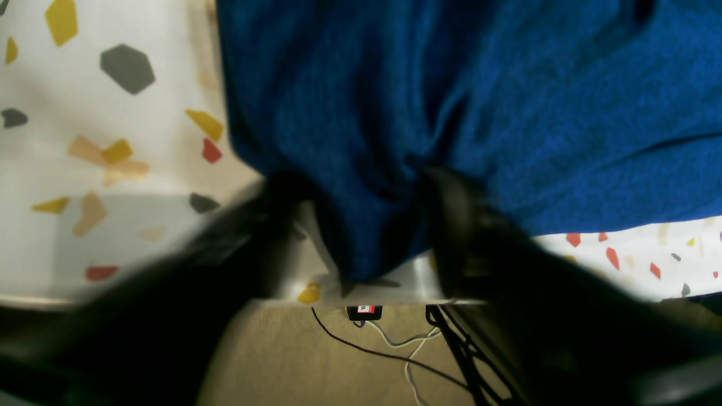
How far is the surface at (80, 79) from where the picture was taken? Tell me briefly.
95 mm.
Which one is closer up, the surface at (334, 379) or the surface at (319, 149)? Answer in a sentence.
It's the surface at (319, 149).
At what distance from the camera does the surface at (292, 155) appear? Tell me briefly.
Roughly 101 mm.
